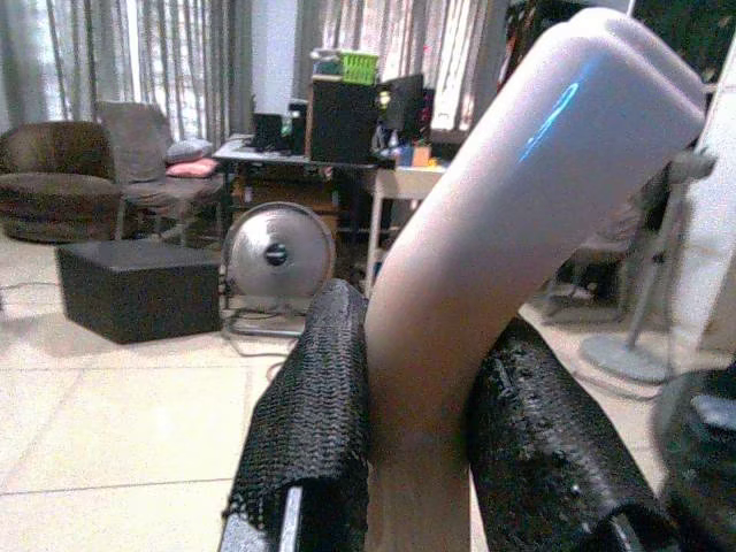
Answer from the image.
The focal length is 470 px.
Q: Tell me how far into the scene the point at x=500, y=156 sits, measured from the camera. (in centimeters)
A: 6.5
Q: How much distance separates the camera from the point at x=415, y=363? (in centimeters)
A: 7.0
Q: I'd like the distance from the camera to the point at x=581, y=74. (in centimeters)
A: 6.3
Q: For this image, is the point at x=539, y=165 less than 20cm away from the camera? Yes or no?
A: yes
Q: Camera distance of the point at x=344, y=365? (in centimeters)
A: 6.7
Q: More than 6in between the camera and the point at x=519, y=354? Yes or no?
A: no
